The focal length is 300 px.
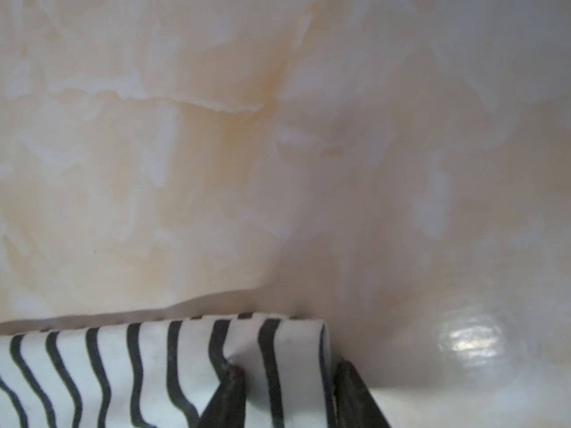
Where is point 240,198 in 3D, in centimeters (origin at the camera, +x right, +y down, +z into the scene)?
(-1.4, -0.5, 9.4)

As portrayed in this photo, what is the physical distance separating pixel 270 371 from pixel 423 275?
0.175 feet

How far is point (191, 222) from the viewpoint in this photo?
0.326 feet

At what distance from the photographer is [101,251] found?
110mm

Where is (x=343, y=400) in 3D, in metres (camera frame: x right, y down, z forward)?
(0.016, 0.048, 0.083)

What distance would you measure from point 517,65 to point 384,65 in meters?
0.031

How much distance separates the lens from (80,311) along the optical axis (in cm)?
11.8

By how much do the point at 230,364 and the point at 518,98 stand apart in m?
0.107

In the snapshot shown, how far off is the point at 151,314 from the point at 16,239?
6.2cm

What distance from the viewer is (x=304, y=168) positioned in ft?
0.287

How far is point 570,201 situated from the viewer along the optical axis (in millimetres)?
74

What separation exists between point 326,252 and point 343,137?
0.032m

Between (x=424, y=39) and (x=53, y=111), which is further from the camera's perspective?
(x=53, y=111)

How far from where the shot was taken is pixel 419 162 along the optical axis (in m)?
0.080

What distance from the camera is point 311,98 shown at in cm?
8.3

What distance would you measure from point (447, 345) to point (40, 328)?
0.154 metres

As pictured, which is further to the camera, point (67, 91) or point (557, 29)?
point (67, 91)

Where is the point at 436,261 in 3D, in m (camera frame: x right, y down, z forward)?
(0.043, 0.013, 0.085)

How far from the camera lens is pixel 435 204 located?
0.082 m

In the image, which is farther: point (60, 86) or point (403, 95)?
point (60, 86)

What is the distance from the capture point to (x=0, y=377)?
5.11 inches
